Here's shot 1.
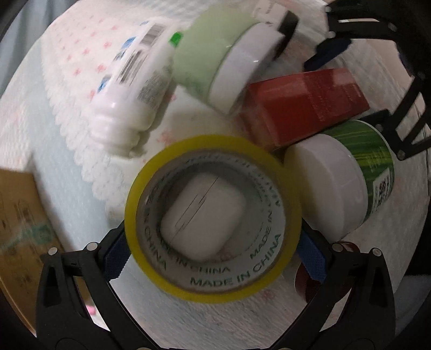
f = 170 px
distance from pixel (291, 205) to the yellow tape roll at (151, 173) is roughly 7.1 centimetres
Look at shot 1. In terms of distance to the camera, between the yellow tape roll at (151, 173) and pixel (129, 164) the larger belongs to pixel (129, 164).
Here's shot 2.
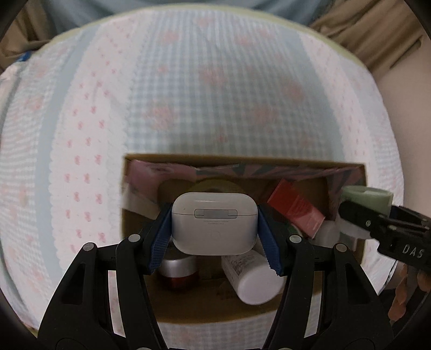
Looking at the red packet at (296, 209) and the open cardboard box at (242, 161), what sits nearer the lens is the open cardboard box.
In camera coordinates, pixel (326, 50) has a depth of 33.8 centimetres.
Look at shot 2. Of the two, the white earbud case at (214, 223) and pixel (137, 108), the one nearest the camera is the white earbud case at (214, 223).
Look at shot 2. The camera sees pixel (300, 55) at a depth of 29.8 centimetres.
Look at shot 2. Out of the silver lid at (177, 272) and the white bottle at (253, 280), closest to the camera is the white bottle.
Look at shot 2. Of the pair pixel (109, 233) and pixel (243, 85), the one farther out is pixel (243, 85).
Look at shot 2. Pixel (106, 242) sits 17.3 centimetres from the camera.
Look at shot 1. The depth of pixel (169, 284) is 7.0 centimetres.
